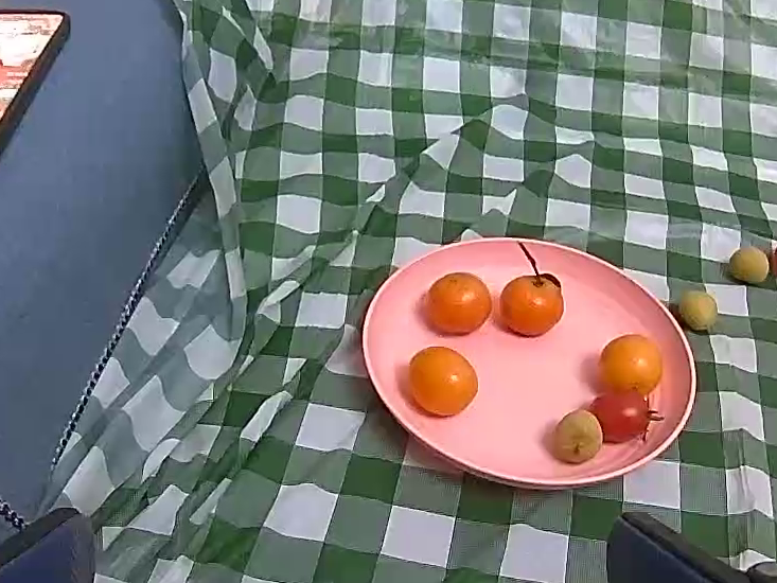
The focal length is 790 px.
In the robot's view, is the orange tomato located at <443, 381> narrower than 20 mm? Yes or no?

no

what sideways direction should the pink plate located at <532, 381> move in to be centred in the image horizontally?

left

